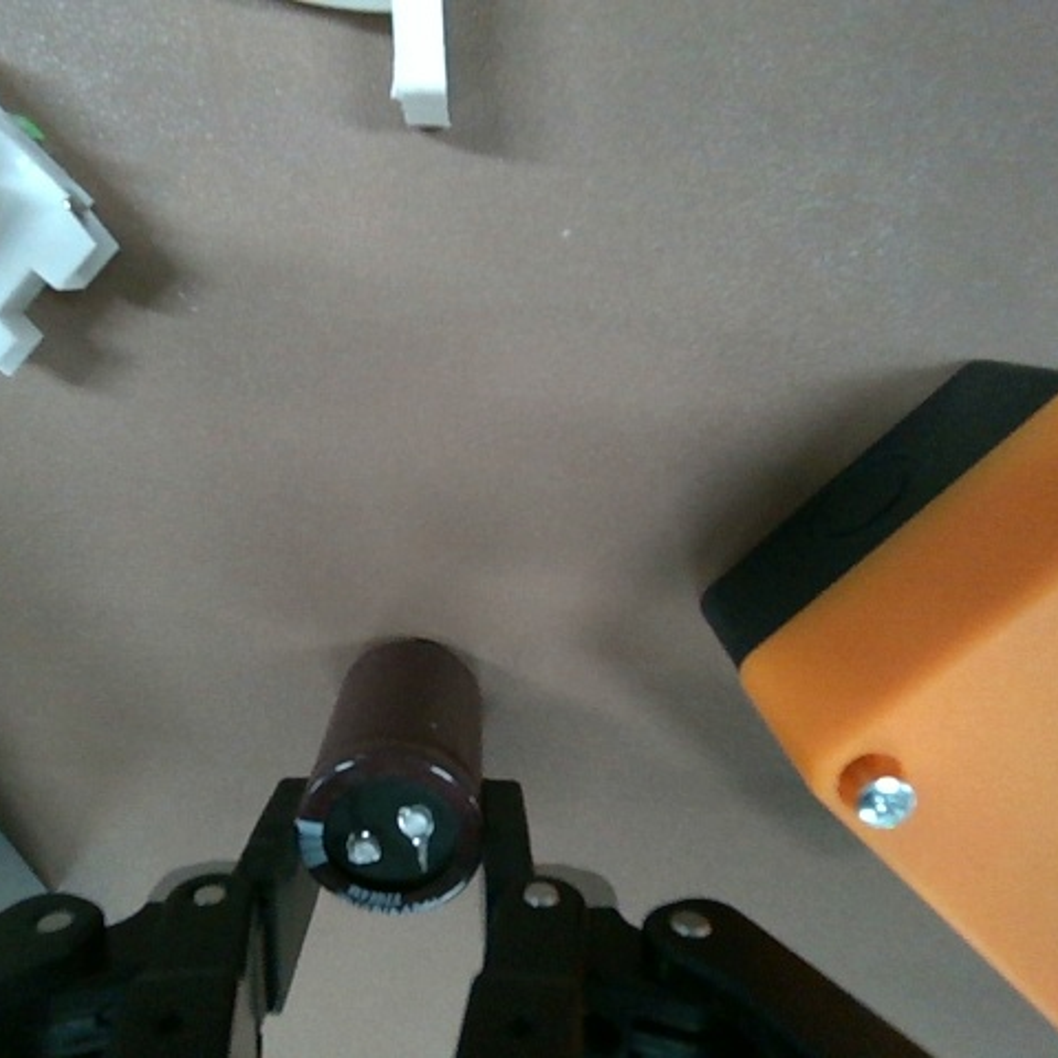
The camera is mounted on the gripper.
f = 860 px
Looking at the picture, what's the actual width of the capacitor? (Unit: cm) Roughly is fine. Just the number.
Answer:
3
The capacitor — depth? (Unit: cm) Roughly is fine. Just the number.
Answer:
13
